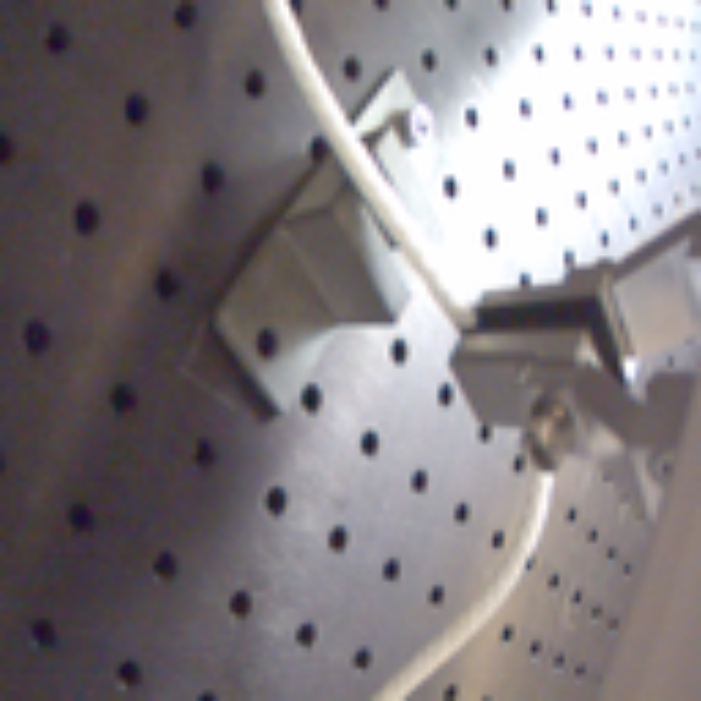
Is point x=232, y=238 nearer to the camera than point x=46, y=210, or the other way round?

point x=46, y=210

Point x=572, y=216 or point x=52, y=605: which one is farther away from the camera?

point x=572, y=216

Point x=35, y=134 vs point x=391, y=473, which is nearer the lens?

point x=35, y=134

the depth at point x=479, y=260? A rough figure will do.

around 213 mm

